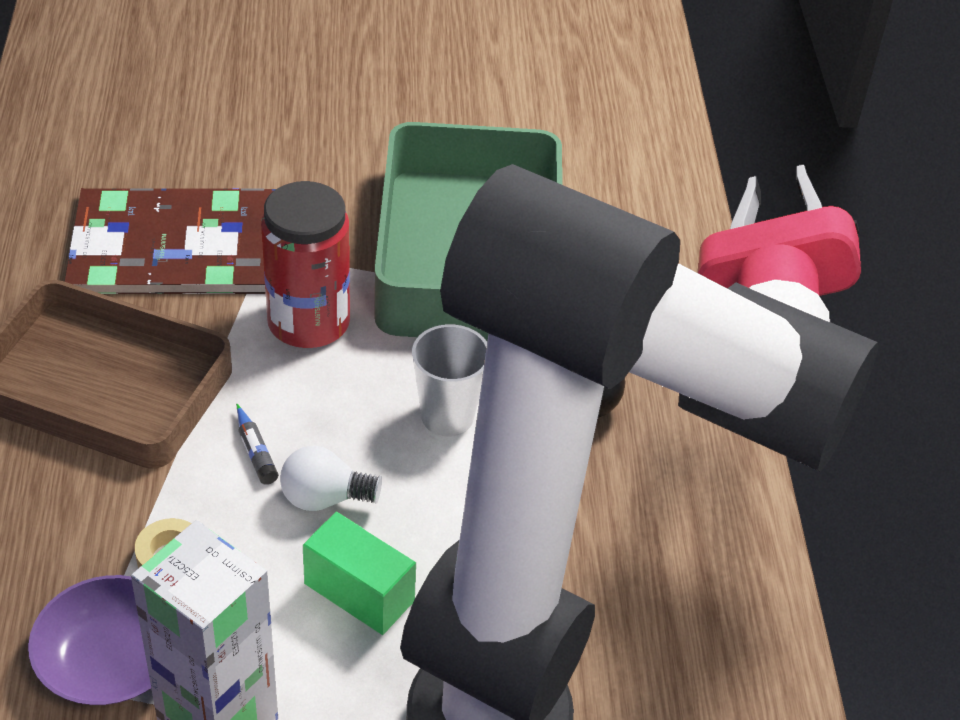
[request] which is deeper the marker at column 256, row 448 or the surface at column 607, row 195
[reply] the surface at column 607, row 195
[request] Depth estimate for the bowl at column 91, row 643, please.
[reply] 1.29 m
[request] Kindly provide the distance between the bowl at column 91, row 643 and the tray at column 108, row 372.
[reply] 0.30 m
[request] Depth of the jar at column 306, row 264 from the viewer?
[reply] 1.45 m
[request] the camera and the tray at column 108, row 372 less than 4 m apart? True or false?
[reply] true
